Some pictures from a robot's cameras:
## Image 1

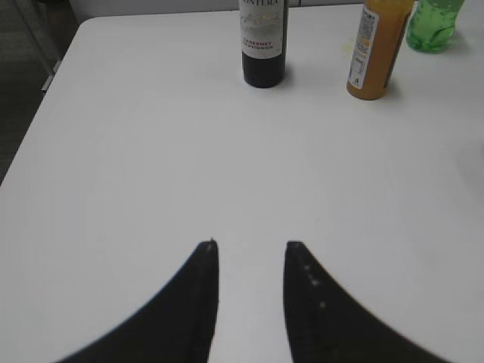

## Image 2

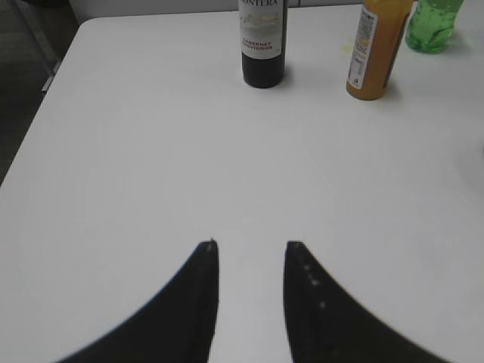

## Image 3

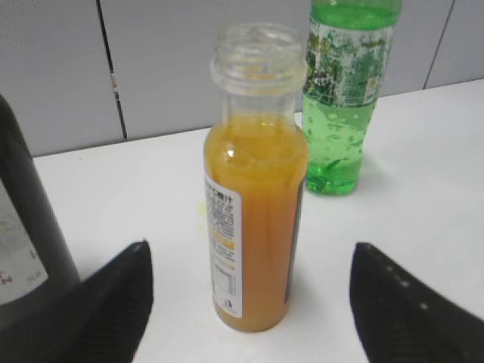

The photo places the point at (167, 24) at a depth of 14.5 in.
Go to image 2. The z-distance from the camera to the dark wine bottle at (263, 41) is 18.1 in.
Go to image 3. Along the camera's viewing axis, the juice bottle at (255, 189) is 6.7 in out.
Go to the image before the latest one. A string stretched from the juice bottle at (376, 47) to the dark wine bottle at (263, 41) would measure 5.2 in.
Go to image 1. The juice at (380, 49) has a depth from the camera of 17.2 in.
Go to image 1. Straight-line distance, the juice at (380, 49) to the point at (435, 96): 4.4 in.
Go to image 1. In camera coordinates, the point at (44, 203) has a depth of 16.7 in.
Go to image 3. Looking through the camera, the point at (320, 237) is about 11.6 in away.
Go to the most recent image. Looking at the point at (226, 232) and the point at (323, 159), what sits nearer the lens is the point at (226, 232).
